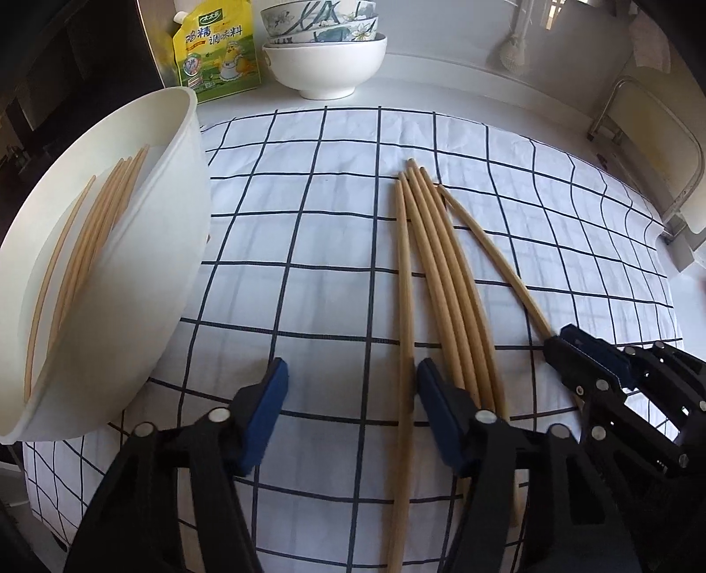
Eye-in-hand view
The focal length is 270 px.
Query: Please estimate how far the spot at pixel (x=571, y=350) lies from the spot at pixel (x=192, y=372).
A: 37.7 cm B: 19.9 cm C: 71.4 cm
Result: B
Query: camera to the spot at pixel (x=354, y=398) distance pls
A: 11.7 cm B: 6.1 cm
Result: A
Query: What's the camera's distance to the spot at pixel (x=246, y=341)?
A: 12.9 cm B: 20.0 cm
Result: A
Query: Looking at this photo, is the spot at pixel (x=256, y=258) farther from the camera than the spot at pixel (x=391, y=445)?
A: No B: Yes
Result: B
